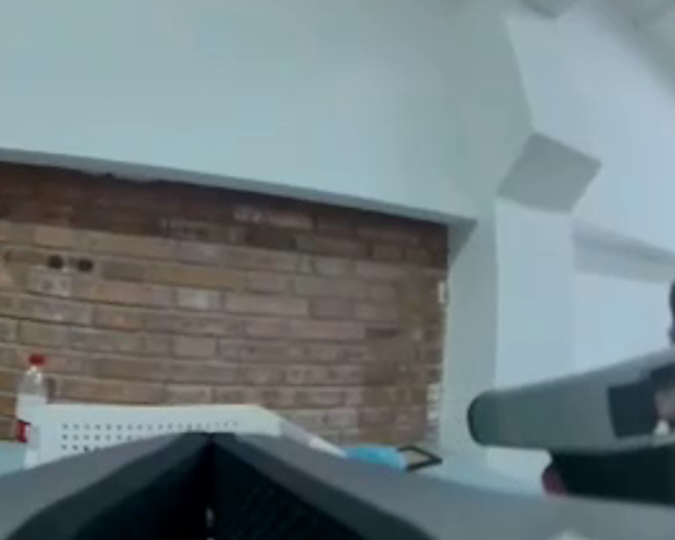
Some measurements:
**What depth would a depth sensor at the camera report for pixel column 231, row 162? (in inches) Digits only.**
32.2

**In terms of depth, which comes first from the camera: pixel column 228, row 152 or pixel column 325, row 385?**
pixel column 228, row 152

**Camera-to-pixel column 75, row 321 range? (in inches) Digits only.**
29.1

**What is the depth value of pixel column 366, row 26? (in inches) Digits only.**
41.9

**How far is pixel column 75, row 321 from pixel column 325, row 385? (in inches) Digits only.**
26.4

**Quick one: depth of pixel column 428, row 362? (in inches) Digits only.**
48.6

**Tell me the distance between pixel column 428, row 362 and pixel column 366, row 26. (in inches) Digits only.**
40.0

